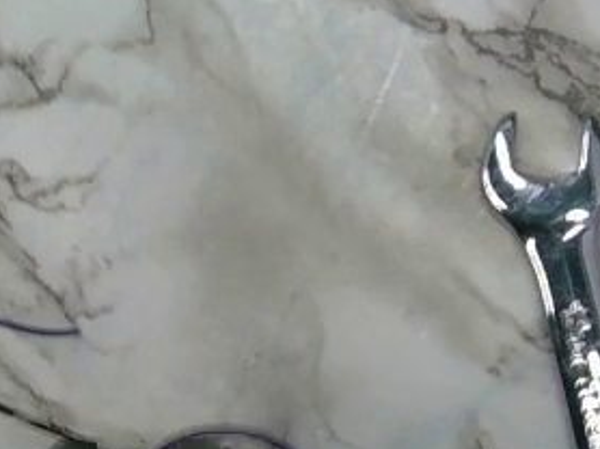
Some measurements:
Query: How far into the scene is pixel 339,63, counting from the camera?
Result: 0.195 meters
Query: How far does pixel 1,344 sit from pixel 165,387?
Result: 0.046 meters
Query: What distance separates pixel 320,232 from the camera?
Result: 0.192 meters
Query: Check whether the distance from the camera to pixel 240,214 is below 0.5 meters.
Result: yes
